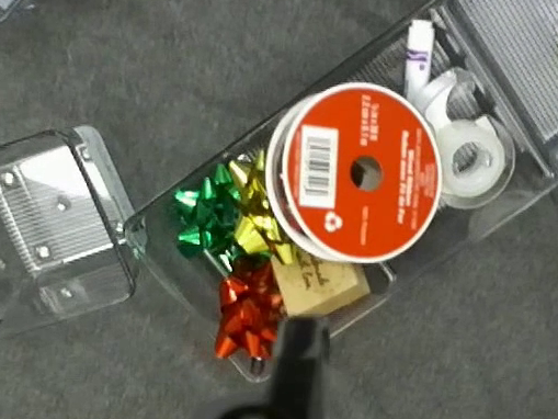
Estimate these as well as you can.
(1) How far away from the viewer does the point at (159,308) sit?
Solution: 0.555 m or so.
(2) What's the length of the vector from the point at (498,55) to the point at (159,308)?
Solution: Approximately 0.276 m.
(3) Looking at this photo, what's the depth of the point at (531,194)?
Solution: Depth: 0.496 m.
